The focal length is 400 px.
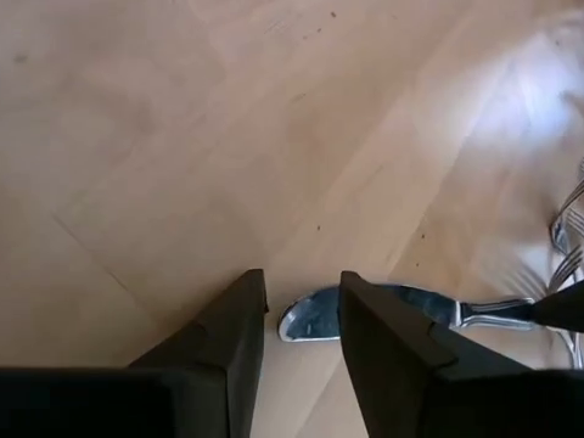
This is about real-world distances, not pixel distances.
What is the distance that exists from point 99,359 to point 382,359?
0.059 m

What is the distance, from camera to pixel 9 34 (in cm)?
7.2

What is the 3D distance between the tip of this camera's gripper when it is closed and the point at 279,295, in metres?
0.008

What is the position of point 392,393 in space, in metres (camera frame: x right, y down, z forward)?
(0.019, 0.033, 0.076)

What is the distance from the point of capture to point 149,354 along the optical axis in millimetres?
60

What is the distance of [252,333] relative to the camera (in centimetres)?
8.1

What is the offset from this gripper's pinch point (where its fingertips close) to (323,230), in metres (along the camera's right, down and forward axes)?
(0.007, -0.017, 0.017)

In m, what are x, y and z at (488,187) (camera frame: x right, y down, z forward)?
(0.098, -0.015, 0.202)

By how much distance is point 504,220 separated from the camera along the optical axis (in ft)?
0.689

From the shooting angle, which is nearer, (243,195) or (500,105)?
(243,195)

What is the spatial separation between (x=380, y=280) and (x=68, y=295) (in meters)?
0.101

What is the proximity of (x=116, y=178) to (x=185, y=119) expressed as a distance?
2.3cm

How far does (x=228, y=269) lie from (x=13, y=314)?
4.8cm

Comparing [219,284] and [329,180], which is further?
[329,180]

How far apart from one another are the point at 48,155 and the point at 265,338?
7.1 cm

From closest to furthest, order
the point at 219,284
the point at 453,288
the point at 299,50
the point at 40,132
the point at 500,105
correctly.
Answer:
the point at 40,132
the point at 219,284
the point at 299,50
the point at 453,288
the point at 500,105

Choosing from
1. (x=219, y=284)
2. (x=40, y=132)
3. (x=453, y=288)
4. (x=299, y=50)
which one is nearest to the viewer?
(x=40, y=132)

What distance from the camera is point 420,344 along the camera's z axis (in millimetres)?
67

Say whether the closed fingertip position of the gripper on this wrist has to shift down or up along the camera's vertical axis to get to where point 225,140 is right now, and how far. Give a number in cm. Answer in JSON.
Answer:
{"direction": "up", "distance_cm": 4.1}

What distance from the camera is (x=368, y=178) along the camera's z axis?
14.3 centimetres

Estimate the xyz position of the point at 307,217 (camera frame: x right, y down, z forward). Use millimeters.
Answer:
(4, -1, 123)

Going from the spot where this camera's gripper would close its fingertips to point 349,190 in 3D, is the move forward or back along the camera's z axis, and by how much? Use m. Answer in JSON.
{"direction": "forward", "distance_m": 0.027}

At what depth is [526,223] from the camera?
8.93 inches

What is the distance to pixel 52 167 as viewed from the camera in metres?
0.076

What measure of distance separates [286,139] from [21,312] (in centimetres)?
8.0

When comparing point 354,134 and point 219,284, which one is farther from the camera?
point 354,134

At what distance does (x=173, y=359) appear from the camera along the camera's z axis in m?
0.059
